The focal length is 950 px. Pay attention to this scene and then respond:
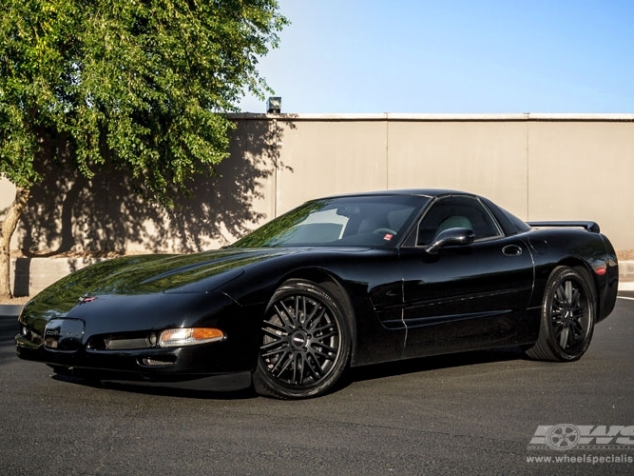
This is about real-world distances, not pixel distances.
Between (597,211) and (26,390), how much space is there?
62.7 feet

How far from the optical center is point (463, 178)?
22.9 metres

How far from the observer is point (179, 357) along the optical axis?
17.3 feet

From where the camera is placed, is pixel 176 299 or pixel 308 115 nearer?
pixel 176 299

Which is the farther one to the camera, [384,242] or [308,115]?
[308,115]

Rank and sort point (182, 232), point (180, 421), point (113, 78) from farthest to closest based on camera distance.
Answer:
point (182, 232) > point (113, 78) > point (180, 421)

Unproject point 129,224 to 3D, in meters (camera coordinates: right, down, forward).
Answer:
(-4.42, -0.33, 22.51)

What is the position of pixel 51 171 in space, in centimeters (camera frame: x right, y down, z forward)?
(-619, -154, 2225)

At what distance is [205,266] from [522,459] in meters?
2.50

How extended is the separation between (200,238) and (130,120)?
6678 mm

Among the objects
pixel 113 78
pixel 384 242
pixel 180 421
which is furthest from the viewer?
pixel 113 78

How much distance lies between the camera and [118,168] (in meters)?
20.1

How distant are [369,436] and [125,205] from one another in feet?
60.4

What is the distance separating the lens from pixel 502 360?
7672mm

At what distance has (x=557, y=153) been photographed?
75.5ft

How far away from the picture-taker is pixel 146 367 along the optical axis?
530 centimetres

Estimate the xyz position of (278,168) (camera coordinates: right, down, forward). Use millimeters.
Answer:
(-935, -1654, 22865)

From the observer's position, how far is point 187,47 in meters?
16.9

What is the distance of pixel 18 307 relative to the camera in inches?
535

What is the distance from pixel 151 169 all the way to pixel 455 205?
43.6ft

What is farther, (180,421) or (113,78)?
(113,78)

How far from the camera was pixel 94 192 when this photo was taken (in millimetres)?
22420

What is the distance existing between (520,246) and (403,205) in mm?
987
